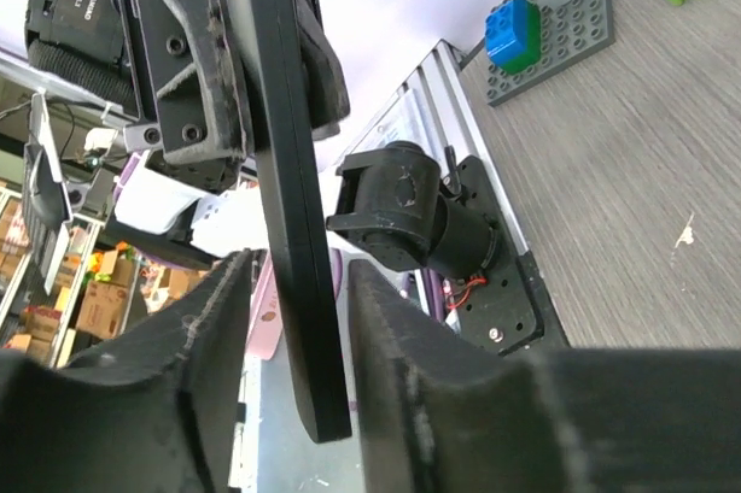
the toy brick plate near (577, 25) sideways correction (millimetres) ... right: 235
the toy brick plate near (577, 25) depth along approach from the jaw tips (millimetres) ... 324
